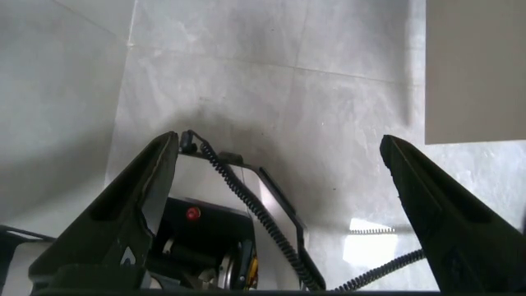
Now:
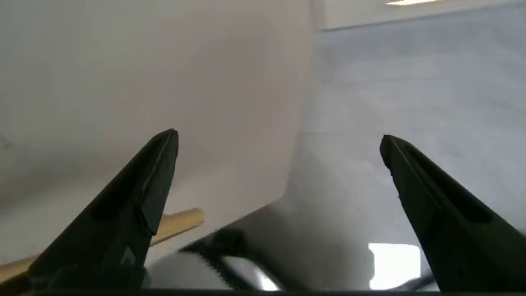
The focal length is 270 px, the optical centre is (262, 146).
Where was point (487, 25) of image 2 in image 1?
out of view
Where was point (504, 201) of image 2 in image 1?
out of view
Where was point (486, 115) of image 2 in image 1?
out of view
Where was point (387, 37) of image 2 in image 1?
out of view
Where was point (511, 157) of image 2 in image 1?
out of view
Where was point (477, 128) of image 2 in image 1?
out of view
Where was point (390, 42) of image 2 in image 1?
out of view
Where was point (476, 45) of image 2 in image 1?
out of view
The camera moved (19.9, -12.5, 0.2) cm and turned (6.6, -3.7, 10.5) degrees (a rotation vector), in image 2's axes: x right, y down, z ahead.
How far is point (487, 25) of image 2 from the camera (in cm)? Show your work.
Same point in image 1: out of view, so can't triangulate
Depth ~ 62.3 cm
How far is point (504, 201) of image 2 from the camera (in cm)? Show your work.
Same point in image 1: out of view, so can't triangulate
Depth ~ 58.9 cm
